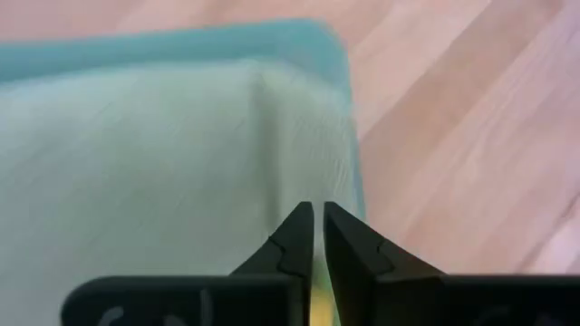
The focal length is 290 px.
- distance from camera to the pale sage green towel seen at x=155, y=181 (centimeters)?
- 16.1 centimetres
- Can you tell how far the teal green towel seen at x=181, y=41 is from the camera (centimeters)?
- 15.6 centimetres
- What depth does the camera see the spot at pixel x=134, y=32 at (centimeters)?
- 14.7 centimetres
- Of the spot at pixel x=279, y=240 and the spot at pixel x=239, y=181, which lies nearer to the camera?
- The spot at pixel x=279, y=240
- Which is further into the scene, the spot at pixel x=347, y=108 or the spot at pixel x=115, y=251?
- The spot at pixel x=347, y=108
